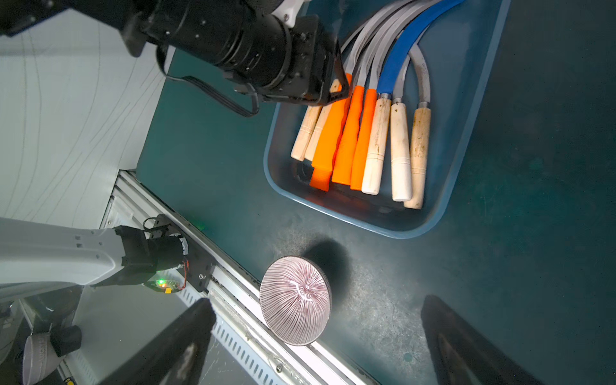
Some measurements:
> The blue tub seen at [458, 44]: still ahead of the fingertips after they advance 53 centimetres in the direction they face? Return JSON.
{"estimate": false}
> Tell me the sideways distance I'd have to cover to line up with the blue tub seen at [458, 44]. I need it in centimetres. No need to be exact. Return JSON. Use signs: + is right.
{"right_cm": 20}
